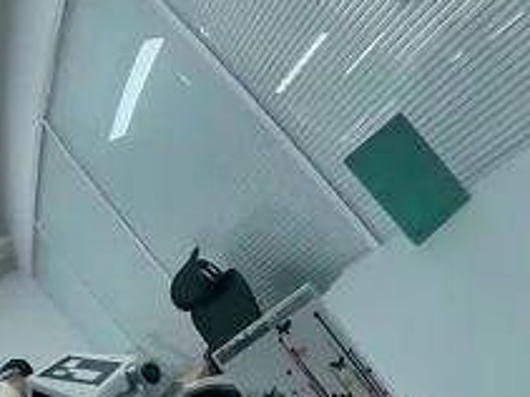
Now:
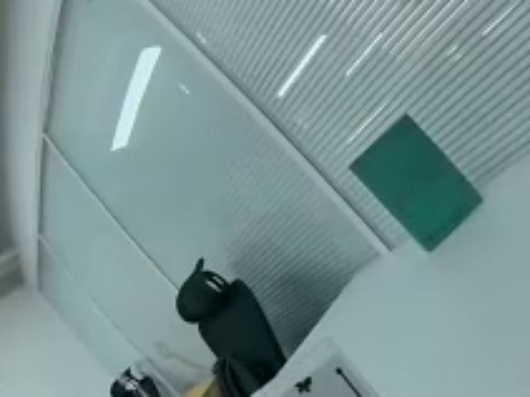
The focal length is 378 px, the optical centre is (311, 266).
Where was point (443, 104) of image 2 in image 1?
[436, 104]
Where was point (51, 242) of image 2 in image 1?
[46, 229]
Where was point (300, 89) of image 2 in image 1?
[299, 85]
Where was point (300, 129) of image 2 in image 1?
[297, 124]
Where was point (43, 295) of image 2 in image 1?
[37, 281]
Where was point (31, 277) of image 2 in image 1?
[25, 263]
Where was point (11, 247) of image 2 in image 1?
[6, 233]
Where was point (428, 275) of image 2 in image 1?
[418, 267]
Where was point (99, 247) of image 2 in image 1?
[95, 235]
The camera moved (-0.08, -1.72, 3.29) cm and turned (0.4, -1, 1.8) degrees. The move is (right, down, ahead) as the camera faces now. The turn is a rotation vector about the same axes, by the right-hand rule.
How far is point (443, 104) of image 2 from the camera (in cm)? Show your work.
In image 1: (436, 104)
Lens distortion: too large to triangulate
Estimated depth ≈ 85.6 cm
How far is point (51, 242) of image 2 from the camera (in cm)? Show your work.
In image 1: (46, 229)
Lens distortion: too large to triangulate
Estimated depth ≈ 258.8 cm
